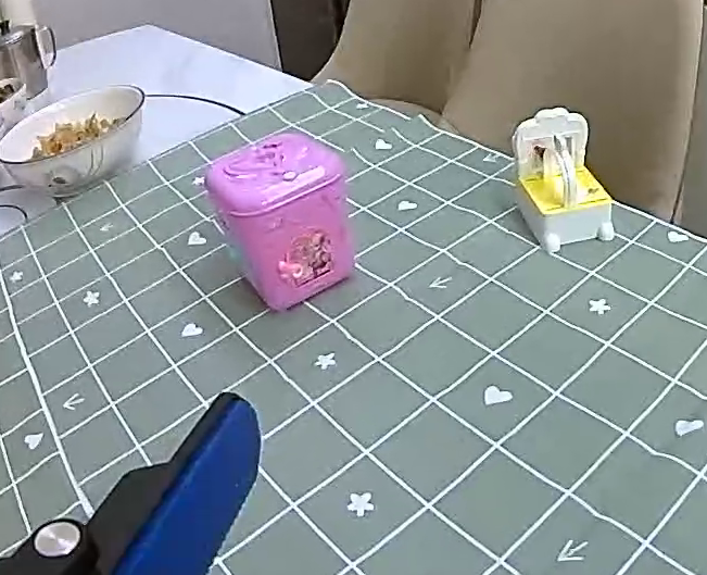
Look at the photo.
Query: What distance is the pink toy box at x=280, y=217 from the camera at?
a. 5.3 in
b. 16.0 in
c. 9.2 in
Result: b. 16.0 in
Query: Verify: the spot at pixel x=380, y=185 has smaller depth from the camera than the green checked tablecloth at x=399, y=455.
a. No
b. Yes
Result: a. No
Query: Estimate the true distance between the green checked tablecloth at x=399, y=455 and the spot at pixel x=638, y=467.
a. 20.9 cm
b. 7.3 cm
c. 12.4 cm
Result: c. 12.4 cm
